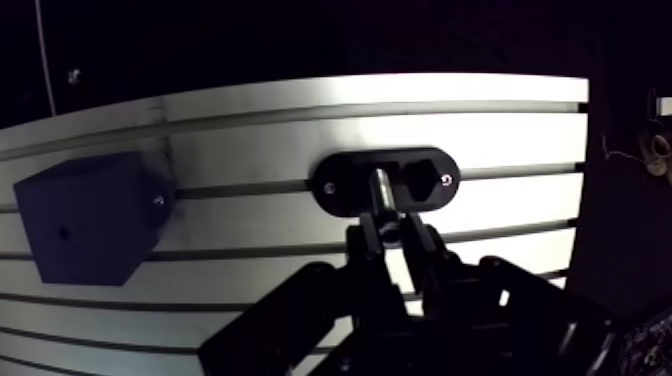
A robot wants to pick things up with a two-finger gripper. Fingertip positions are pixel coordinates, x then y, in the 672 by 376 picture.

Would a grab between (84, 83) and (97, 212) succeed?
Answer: No

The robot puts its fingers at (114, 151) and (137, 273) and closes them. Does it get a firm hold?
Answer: Yes

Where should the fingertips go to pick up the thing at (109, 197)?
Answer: [[89, 153], [143, 271]]

